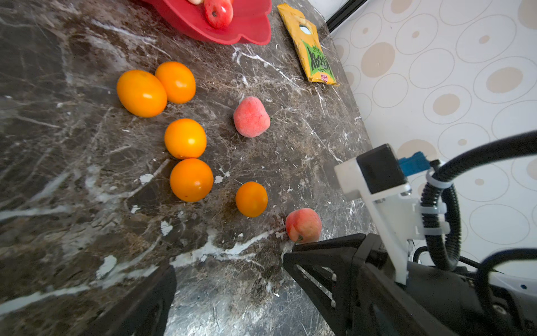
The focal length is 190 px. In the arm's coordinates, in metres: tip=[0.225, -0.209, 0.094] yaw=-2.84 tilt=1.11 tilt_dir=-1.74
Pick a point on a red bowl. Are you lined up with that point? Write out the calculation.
Red bowl: pixel (249, 29)
Where the gripper would land if lowered straight down: (193, 271)
Offset right in the picture ≈ 0.012 m
Offset up in the picture ≈ 0.271 m
Picture right, in the arm's axes = (cos(yaw), sin(yaw)) = (cos(-2.84), sin(-2.84)) = (-0.955, -0.297)
Picture up, in the arm's axes = (-sin(yaw), cos(yaw)) = (0.297, -0.955)
Move = offset right · picture right + offset up · picture up = 0.012 · (-0.955, -0.297) + 0.271 · (0.297, -0.955) = (0.069, -0.262) m
New position = tip + move = (0.225, -0.209) + (0.069, -0.262) = (0.294, -0.471) m
Distance to move = √(0.069² + (-0.262)²) = 0.271 m
Lined up (within 0.02 m)? 0.271 ≥ 0.02, so no
